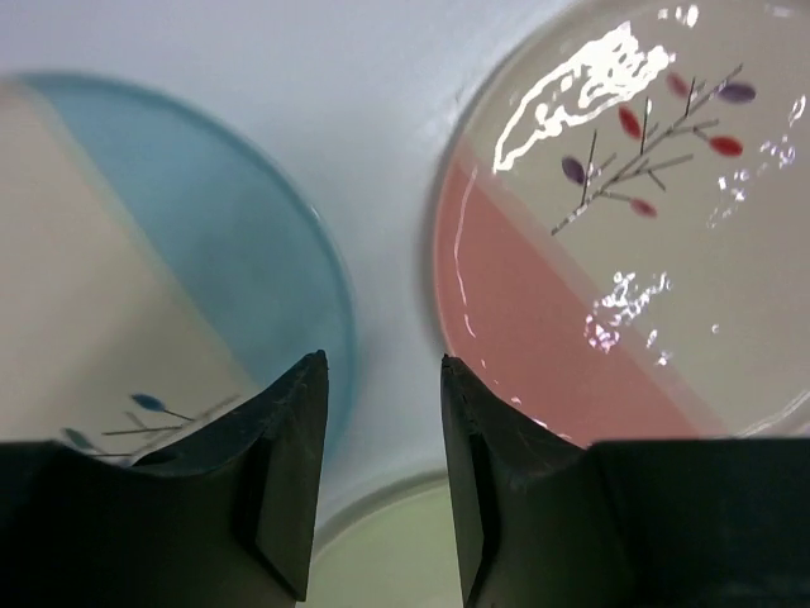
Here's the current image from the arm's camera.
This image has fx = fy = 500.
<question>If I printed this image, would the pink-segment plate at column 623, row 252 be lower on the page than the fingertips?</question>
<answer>No.</answer>
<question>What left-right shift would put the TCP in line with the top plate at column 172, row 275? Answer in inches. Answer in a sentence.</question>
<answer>I need to move sideways to line up with the top plate at column 172, row 275, and the move is 4 inches left.</answer>
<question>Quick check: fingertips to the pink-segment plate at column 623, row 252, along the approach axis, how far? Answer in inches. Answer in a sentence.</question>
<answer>Moving straight along its axis, the tool tip reaches the level of the pink-segment plate at column 623, row 252 after 3 inches.</answer>
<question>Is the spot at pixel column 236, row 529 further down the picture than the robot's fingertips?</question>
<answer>Yes.</answer>
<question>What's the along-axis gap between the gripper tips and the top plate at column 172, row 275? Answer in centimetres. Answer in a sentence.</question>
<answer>The fingertips would draw level with the top plate at column 172, row 275 after a forward move of 6 centimetres.</answer>
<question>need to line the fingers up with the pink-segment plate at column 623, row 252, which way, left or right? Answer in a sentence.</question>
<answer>Relative to the end effector, the pink-segment plate at column 623, row 252 falls on the right.</answer>
